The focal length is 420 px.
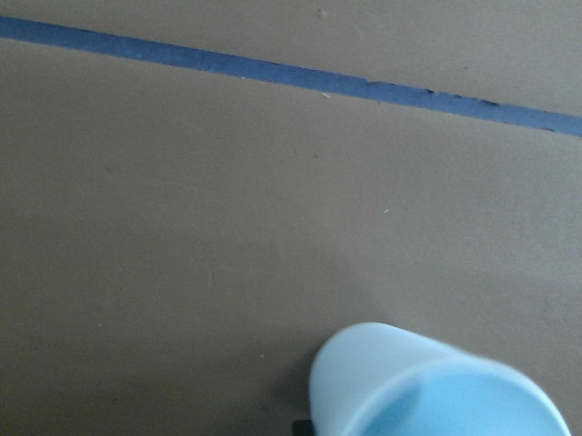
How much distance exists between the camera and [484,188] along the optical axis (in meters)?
0.212

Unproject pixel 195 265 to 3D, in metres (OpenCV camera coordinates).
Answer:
(-0.045, 0.021, 0.198)

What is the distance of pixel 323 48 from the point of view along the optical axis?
0.206 m

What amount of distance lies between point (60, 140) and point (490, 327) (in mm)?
225

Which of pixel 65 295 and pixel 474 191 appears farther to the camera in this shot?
pixel 474 191

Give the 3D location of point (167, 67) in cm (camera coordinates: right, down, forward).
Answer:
(-5.8, -7.2, 19.9)

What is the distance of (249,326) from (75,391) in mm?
83

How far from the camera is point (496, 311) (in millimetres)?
212

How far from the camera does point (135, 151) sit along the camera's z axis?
196 millimetres

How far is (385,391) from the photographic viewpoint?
17.2 cm

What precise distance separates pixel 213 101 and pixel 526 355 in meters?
0.200

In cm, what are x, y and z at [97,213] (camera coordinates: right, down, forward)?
(-8.9, -0.3, 19.4)

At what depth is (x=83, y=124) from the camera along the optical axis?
194mm

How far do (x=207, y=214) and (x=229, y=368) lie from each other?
73 millimetres

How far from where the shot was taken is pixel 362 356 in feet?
0.615

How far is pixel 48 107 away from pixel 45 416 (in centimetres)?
14.0

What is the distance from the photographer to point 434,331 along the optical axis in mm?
208

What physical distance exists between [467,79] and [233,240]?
0.142 m

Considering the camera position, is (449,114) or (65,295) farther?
(449,114)

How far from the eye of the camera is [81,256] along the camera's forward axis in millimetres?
193
